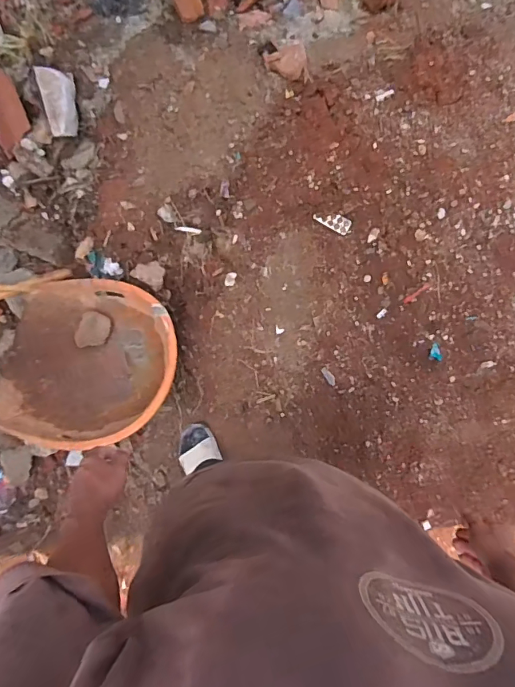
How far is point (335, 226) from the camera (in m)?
1.179
